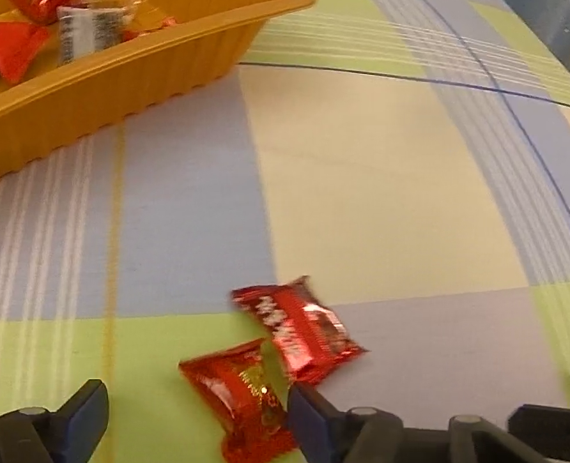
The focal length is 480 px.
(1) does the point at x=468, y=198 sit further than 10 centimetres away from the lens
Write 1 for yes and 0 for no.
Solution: 1
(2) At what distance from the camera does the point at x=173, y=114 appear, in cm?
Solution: 25.8 centimetres
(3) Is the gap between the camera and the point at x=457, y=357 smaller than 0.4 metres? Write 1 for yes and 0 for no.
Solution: 1
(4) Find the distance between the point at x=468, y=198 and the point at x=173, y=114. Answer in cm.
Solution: 17.8 centimetres
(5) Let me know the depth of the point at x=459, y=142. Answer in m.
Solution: 0.304 metres
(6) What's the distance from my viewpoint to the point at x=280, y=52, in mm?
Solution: 316 millimetres
